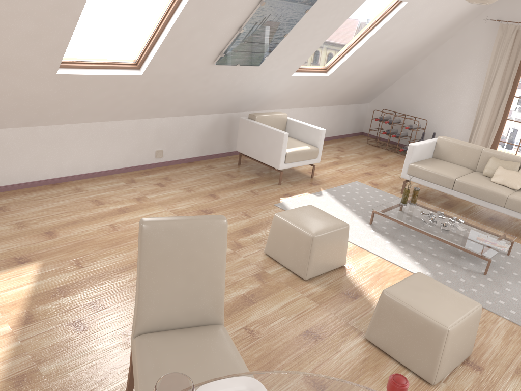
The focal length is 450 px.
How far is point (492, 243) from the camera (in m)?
4.090
